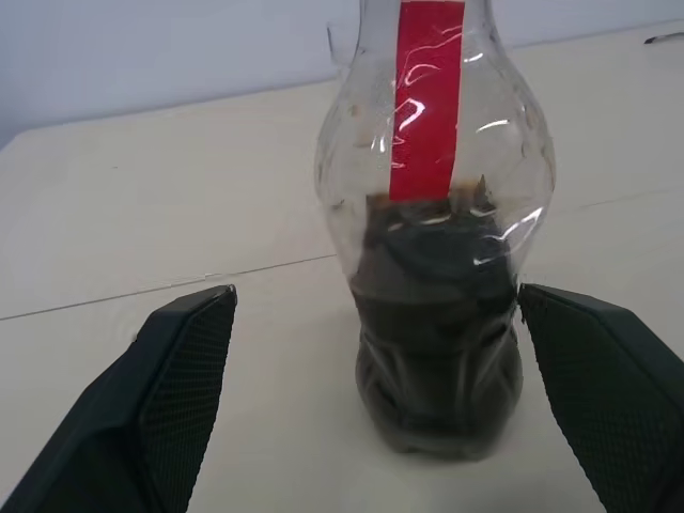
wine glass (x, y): not in this picture
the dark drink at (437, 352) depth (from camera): 10.6 cm
